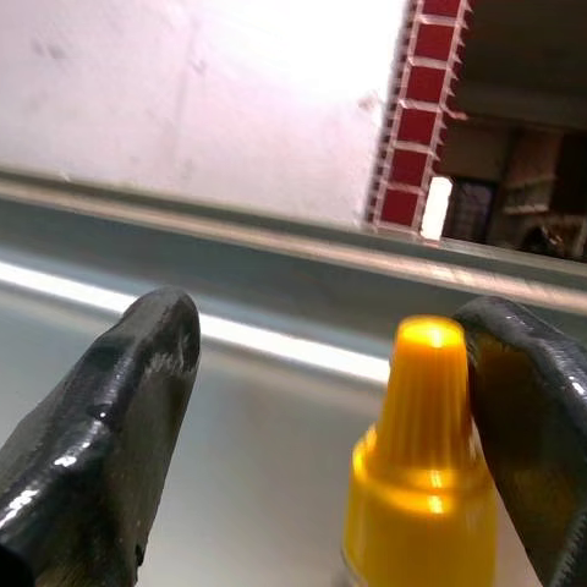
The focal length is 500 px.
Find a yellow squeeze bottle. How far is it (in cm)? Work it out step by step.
Position in the image: (423, 489)
Edges: (354, 451), (478, 451)
Size in the image = 478 − 354 = 124 px
Actual size ≈ 2.2 cm
Distance = focal length × actual size / size in the image = 500 × 2.2 / 124 = 8.9 cm
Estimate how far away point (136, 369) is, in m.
0.07
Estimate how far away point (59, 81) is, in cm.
80.7
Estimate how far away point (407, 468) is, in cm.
8.5
